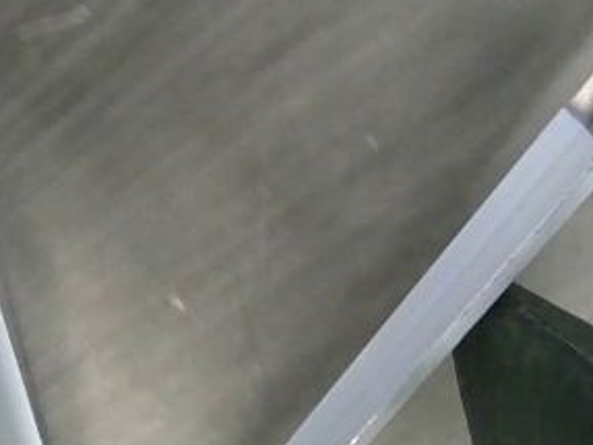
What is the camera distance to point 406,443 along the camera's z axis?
16.9 centimetres

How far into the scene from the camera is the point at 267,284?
157 millimetres

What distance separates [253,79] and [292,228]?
0.087ft

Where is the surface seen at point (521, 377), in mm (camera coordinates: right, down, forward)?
(29, 20, 123)

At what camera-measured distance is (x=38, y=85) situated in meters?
0.14

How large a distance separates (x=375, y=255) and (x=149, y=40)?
0.05 meters

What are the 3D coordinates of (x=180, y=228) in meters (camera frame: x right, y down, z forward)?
(-0.020, 0.001, 0.153)

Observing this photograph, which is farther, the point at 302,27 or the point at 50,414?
the point at 50,414

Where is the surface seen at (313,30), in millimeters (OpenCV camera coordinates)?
(2, -30, 137)

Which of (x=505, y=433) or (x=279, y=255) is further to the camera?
(x=279, y=255)

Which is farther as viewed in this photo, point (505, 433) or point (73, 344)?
point (73, 344)

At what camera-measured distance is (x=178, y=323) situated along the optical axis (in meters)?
0.16

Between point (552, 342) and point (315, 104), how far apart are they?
0.05 metres

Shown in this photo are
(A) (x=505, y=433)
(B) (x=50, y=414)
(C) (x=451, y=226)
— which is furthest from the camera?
(B) (x=50, y=414)

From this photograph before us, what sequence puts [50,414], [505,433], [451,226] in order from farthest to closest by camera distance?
[50,414]
[451,226]
[505,433]

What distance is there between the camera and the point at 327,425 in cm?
16.3

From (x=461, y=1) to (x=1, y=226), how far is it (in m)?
0.09

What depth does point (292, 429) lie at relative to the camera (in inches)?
6.67

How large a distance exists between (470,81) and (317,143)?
0.084 ft

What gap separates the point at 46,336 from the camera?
16.4 centimetres

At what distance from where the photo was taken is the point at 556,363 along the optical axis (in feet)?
0.36

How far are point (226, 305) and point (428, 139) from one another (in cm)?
4.6

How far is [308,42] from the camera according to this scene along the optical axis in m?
0.14
